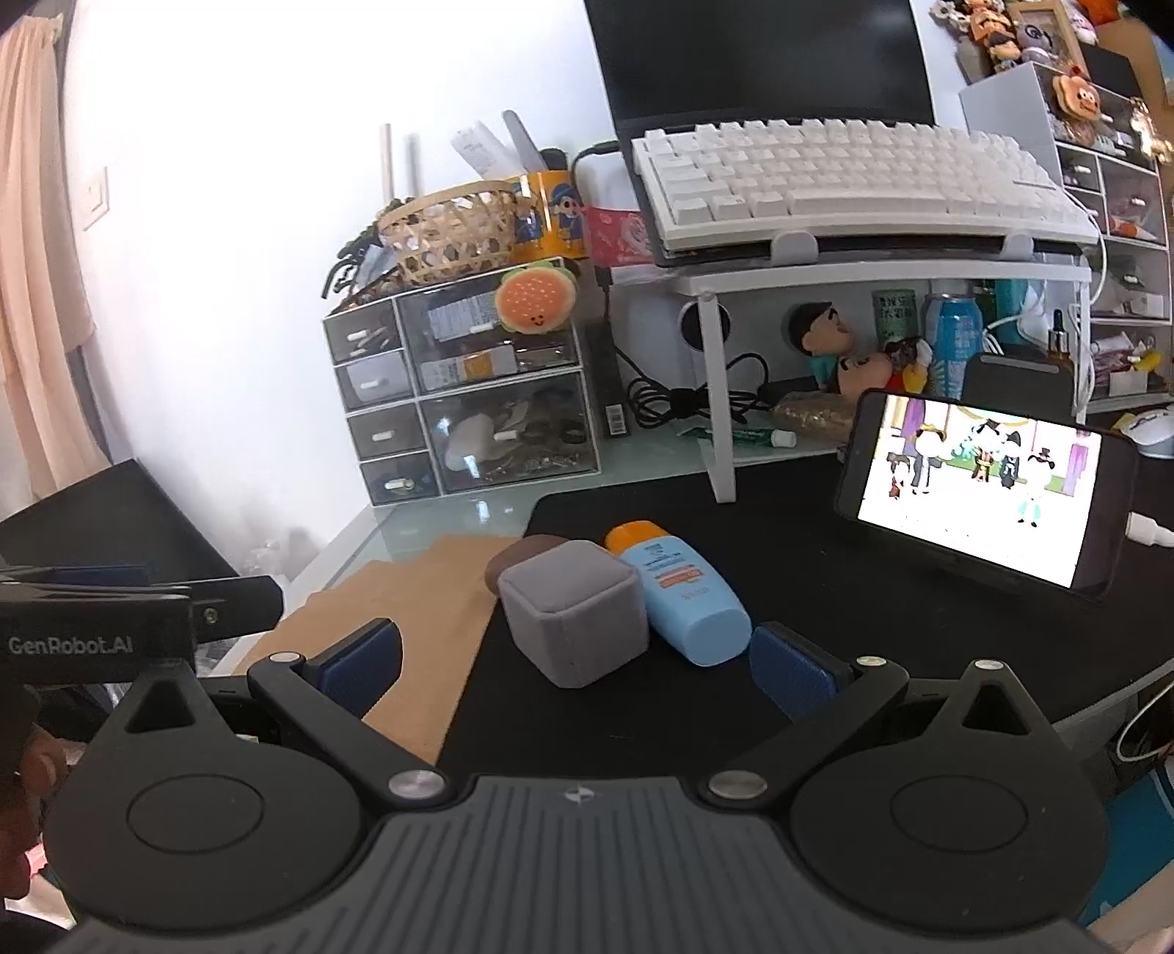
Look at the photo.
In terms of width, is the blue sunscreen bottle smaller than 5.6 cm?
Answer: Yes
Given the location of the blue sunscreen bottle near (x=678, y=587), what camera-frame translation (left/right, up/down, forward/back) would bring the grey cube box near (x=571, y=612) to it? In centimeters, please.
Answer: Right: 4.6 cm; up: 0.5 cm; forward: 2.9 cm
